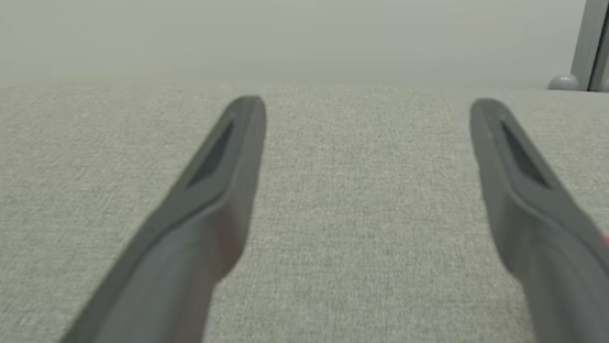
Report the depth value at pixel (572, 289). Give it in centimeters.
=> The camera is 6.8 cm from pixel (572, 289).
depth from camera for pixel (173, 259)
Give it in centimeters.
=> Roughly 7.5 cm.
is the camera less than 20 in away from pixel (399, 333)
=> yep
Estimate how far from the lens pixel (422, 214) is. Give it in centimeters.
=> 29.0 cm from the camera.
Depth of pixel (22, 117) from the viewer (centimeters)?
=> Estimated at 43.1 cm.
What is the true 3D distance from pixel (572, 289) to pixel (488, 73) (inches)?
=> Estimated: 27.4 in.
